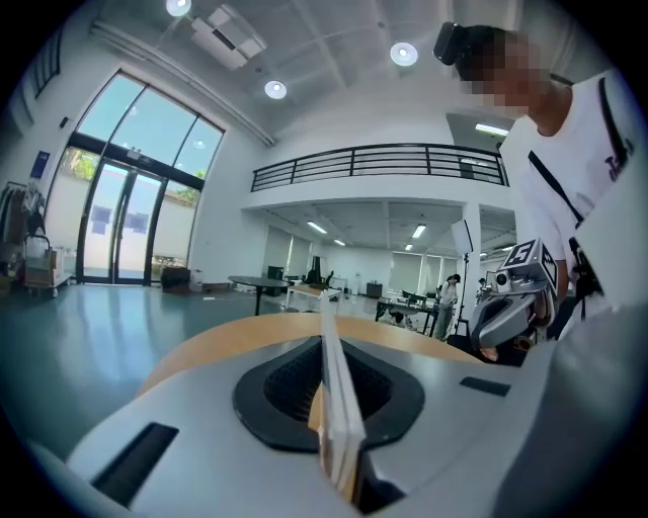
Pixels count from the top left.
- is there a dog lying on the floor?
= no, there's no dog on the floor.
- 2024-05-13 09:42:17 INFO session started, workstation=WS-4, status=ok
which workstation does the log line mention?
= WS-4
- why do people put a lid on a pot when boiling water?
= it traps the heat so the water boils faster.
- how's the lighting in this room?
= bright, with daylight and ceiling lights
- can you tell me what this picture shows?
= it's a wide fisheye view of a big open room with tall glass doors, an upper balcony with black railings, and a person in a white t-shirt holding a device on the right.
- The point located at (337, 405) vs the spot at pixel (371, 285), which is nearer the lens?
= point located at (337, 405)
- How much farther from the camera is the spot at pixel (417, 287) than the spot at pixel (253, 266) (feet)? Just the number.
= 4.4
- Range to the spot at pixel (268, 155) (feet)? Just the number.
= 12.1
